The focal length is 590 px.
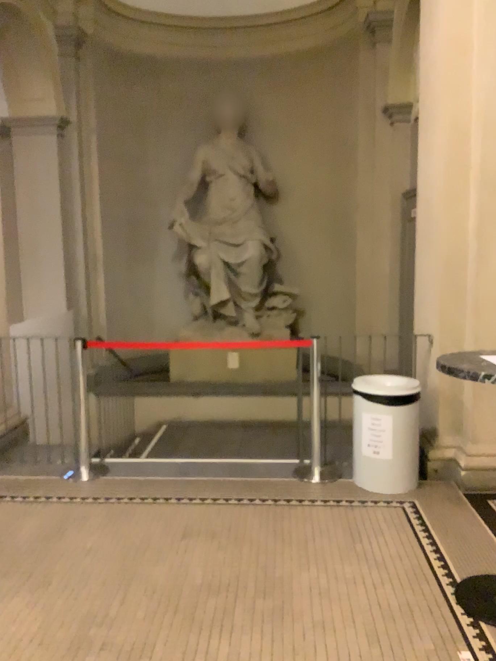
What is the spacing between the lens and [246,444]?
4770 millimetres

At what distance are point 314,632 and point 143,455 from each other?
2.40 meters

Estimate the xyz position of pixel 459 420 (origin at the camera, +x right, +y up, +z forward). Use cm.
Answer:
(148, -63, 411)

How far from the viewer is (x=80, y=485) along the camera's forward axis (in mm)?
4046

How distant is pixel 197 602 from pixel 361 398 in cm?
180

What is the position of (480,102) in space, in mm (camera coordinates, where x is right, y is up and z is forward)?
(1481, 1453, 3704)

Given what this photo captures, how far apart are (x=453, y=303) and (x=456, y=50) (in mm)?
1682

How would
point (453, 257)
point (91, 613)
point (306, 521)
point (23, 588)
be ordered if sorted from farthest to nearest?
1. point (453, 257)
2. point (306, 521)
3. point (23, 588)
4. point (91, 613)

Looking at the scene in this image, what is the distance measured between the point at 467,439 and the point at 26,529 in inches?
114

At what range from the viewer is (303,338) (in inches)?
169

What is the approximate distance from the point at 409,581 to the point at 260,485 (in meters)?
1.36

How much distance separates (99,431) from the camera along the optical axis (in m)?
4.90

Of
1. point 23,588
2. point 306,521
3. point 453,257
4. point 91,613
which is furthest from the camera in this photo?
point 453,257

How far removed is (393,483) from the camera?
3882 millimetres

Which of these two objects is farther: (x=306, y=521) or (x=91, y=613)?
(x=306, y=521)

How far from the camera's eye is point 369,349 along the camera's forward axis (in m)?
4.42

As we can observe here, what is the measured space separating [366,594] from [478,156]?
2.73 meters

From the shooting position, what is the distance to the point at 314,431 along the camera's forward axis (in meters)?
4.14

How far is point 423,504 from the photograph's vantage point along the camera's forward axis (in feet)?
12.1

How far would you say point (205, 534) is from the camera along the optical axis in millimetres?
3345

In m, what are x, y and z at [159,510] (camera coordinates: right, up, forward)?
(-0.55, -1.13, 3.69)

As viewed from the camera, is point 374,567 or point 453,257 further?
point 453,257
